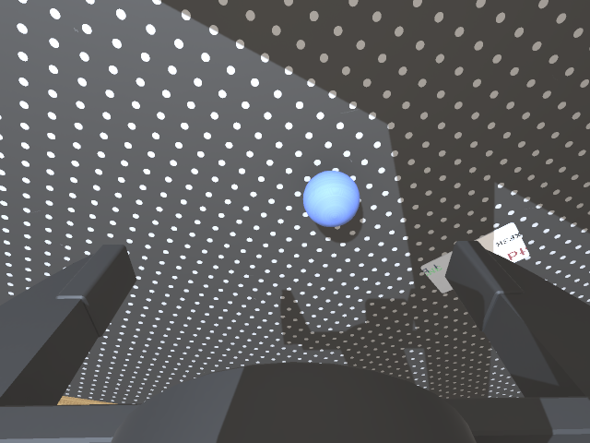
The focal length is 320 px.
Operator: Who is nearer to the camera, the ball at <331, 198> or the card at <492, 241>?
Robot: The ball sits closer.
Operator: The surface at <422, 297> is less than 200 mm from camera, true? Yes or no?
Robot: no
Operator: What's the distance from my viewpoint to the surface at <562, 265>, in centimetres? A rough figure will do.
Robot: The camera is 31 cm from the surface at <562, 265>.
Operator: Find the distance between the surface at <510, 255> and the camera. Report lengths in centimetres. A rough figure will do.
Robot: Roughly 29 cm.
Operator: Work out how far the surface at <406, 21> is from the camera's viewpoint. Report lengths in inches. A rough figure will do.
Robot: It's about 7 in away.
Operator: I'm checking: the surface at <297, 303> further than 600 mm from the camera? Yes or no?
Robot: no
